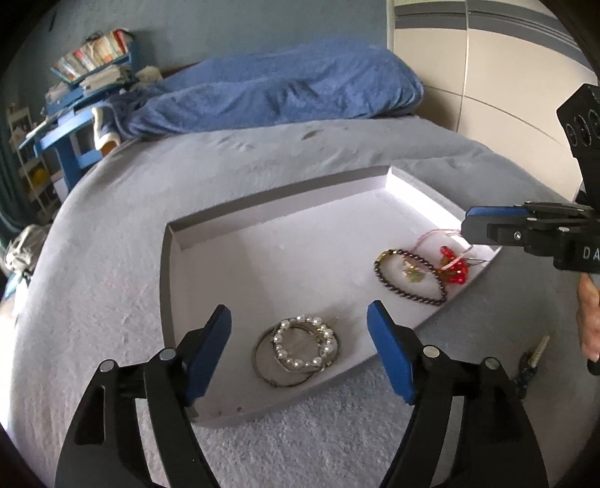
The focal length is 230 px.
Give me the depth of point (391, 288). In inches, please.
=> Close to 7.1 in.
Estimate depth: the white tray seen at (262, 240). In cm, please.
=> Looks like 23.4 cm.
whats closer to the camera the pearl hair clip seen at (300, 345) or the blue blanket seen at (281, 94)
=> It looks like the pearl hair clip is nearer.
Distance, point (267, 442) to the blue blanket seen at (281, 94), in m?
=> Estimated: 0.934 m.
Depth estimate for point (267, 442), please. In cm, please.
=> Maybe 10.0 cm.
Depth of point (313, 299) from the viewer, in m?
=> It's 0.181 m away.
